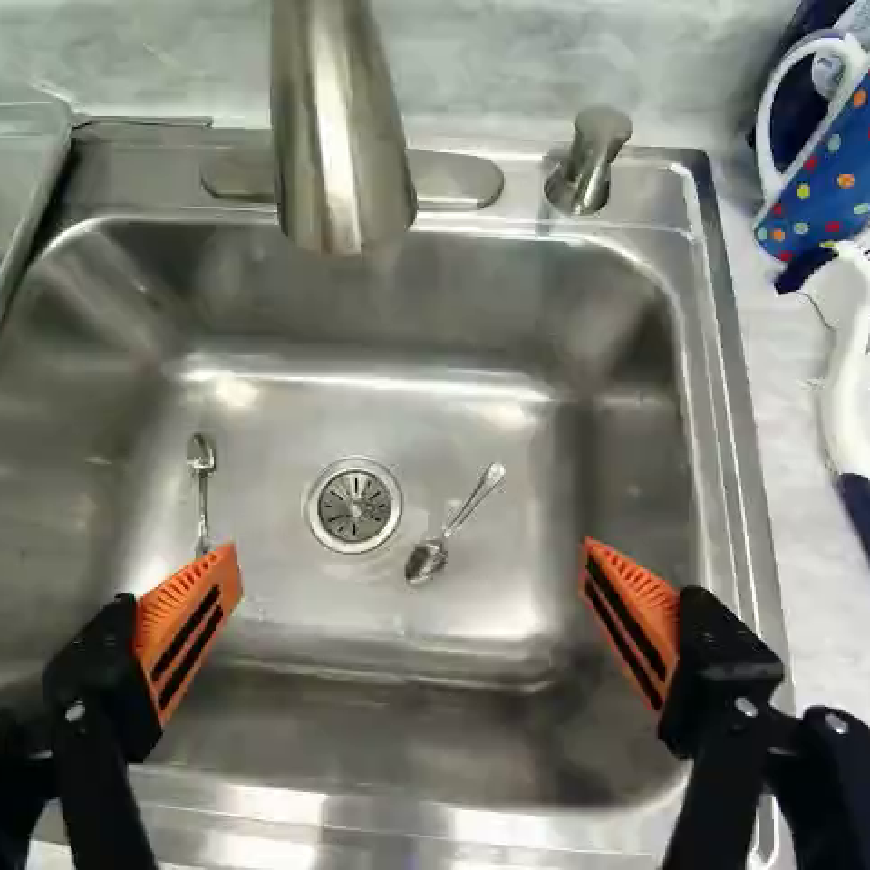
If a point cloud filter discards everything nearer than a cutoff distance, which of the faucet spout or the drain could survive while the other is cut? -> the drain
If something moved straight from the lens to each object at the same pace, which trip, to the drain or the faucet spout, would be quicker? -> the faucet spout
